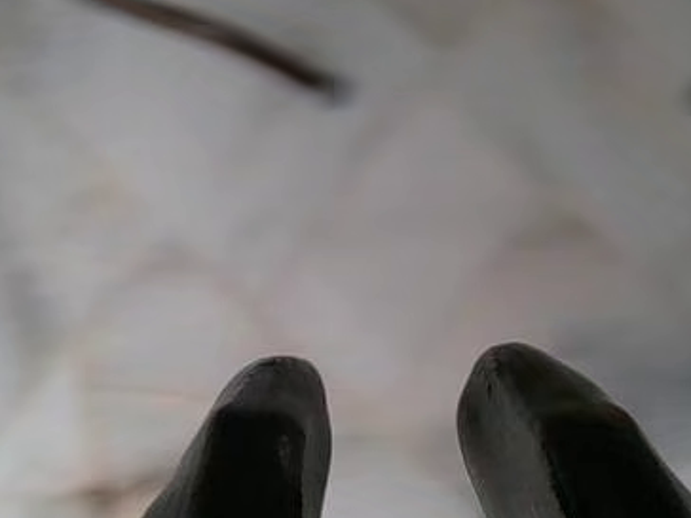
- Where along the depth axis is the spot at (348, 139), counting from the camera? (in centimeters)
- roughly 77.8 centimetres
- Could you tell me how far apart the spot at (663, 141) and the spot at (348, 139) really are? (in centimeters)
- roughly 31.6 centimetres
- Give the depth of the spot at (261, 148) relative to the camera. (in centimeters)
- roughly 77.5 centimetres
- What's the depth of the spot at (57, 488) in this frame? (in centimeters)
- roughly 72.7 centimetres
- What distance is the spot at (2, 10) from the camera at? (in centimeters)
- roughly 81.9 centimetres
